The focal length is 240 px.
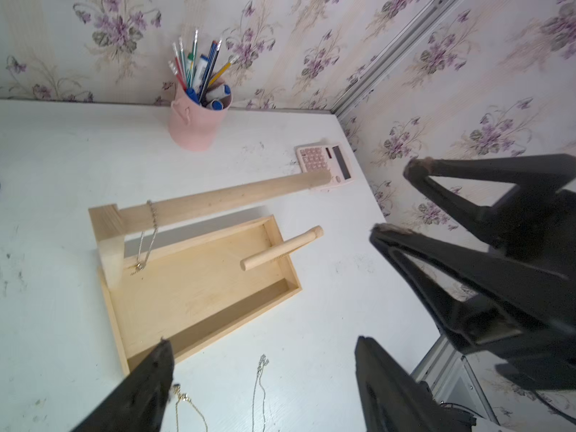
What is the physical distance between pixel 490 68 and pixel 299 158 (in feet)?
1.54

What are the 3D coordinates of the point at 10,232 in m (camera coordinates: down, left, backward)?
(0.020, 0.362, -0.287)

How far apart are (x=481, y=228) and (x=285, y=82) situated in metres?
0.59

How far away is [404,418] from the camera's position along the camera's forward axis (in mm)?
69

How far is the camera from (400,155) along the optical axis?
0.77 metres

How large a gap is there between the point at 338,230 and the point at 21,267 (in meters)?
0.59

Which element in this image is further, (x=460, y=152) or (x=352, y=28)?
(x=460, y=152)

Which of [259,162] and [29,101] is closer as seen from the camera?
[29,101]

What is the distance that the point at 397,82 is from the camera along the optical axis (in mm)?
731

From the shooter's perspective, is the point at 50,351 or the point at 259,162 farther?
the point at 259,162

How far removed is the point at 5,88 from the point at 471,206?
0.60 metres

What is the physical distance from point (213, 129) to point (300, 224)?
27.3 centimetres

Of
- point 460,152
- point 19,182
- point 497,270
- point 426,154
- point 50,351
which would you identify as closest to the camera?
point 497,270

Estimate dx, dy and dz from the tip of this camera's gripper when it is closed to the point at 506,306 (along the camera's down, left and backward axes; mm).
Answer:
(-13, -100, -16)

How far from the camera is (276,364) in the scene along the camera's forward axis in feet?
1.41

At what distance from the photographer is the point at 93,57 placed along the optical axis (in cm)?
36.0

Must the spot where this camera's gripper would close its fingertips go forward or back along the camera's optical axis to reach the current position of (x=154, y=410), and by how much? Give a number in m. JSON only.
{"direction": "back", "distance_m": 0.018}

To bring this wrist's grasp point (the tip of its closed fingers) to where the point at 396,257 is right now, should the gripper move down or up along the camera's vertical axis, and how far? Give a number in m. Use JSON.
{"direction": "up", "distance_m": 0.027}

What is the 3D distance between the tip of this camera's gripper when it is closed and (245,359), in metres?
0.36

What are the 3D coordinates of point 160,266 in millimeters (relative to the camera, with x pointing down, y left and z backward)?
(76, 204, -372)

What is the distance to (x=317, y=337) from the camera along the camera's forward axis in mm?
495

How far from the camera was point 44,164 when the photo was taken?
33.0 centimetres

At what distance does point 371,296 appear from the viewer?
0.62m

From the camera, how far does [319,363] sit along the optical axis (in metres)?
0.48

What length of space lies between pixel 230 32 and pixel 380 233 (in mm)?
475

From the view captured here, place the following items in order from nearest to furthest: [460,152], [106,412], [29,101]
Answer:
1. [106,412]
2. [29,101]
3. [460,152]

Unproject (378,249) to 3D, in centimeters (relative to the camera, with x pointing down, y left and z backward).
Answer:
(1.9, -5.4, -15.0)
